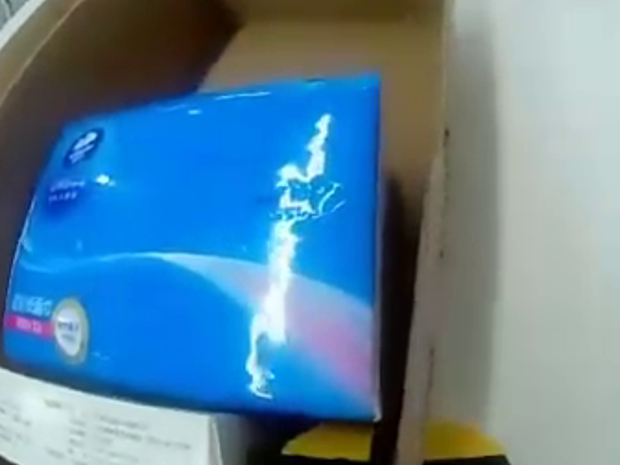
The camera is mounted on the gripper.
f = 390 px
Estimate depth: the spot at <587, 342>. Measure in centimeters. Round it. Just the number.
11
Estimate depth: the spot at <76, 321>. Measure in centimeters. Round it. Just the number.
9
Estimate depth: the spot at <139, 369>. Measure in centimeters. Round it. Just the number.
9
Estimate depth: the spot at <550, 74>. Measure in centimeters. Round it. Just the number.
17
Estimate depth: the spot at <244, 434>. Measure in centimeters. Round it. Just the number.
8
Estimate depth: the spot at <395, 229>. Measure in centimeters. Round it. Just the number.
15
